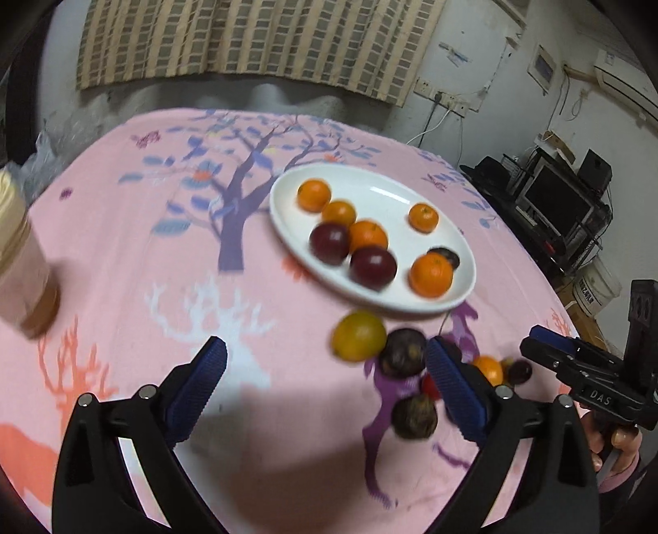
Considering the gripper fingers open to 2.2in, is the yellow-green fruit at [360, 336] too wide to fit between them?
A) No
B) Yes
A
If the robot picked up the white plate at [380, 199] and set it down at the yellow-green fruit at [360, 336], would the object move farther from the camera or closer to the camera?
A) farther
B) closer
B
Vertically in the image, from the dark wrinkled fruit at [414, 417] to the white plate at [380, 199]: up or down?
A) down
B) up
B
